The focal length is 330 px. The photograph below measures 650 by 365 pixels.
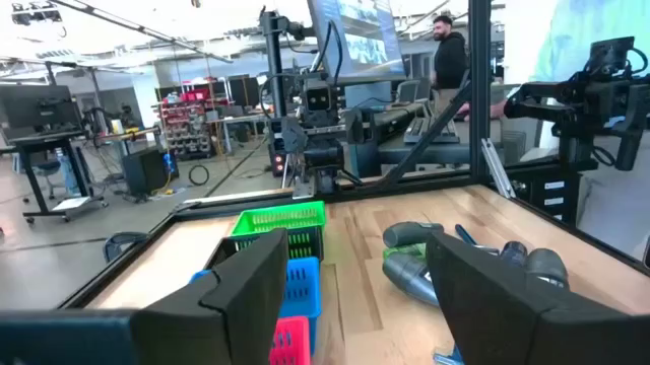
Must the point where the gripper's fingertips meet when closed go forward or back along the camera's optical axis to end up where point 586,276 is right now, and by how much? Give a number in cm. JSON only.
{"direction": "forward", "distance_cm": 29.8}

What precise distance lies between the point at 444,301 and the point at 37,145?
411.8 centimetres

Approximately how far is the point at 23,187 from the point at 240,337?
516.7 centimetres

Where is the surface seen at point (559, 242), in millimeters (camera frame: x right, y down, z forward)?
(347, 86, 489)

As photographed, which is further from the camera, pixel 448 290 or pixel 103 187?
pixel 103 187

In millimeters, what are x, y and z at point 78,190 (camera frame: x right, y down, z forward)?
(-2659, 45, 3473)

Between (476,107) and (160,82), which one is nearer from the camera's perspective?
(476,107)

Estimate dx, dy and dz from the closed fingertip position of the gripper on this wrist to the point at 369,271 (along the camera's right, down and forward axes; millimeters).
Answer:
(47, 99, 346)

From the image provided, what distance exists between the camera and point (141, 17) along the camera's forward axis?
396.0 centimetres

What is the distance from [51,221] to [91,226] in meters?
0.648

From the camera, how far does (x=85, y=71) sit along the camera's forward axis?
13.337ft

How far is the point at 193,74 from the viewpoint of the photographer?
4.302 meters

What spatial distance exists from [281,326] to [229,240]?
0.250m

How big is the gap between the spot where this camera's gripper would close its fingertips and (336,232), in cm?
48.0

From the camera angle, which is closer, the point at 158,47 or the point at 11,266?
the point at 11,266

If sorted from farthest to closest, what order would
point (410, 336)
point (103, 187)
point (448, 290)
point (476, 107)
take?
point (103, 187) → point (476, 107) → point (410, 336) → point (448, 290)

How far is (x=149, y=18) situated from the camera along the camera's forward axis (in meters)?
3.977

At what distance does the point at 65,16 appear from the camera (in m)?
3.831

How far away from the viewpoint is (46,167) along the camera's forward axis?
3279mm

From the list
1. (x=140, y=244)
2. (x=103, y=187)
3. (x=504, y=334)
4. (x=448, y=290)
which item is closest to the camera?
(x=504, y=334)

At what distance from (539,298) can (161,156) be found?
13.834 feet

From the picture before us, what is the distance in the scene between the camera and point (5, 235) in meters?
2.926

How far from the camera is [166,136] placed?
412.0 centimetres

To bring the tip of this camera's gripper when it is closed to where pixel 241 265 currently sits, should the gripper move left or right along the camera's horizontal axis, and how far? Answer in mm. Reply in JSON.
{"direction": "left", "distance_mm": 30}

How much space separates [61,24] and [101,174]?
5.941 ft

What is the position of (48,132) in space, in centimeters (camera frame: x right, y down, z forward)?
(-273.1, -52.4, 317.5)

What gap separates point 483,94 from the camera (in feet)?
2.440
